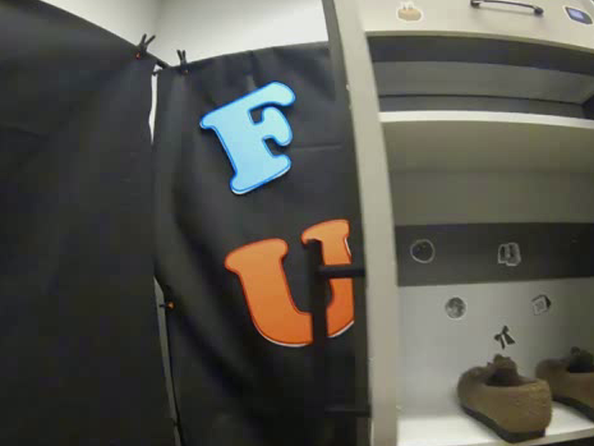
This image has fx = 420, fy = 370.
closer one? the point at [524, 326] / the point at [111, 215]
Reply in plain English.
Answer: Pretty sure it's the point at [524, 326].
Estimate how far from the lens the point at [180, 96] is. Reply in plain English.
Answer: Estimated at 118.4 centimetres.
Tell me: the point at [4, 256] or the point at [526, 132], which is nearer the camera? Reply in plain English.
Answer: Should be the point at [526, 132].
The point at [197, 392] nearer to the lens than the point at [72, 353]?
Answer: No
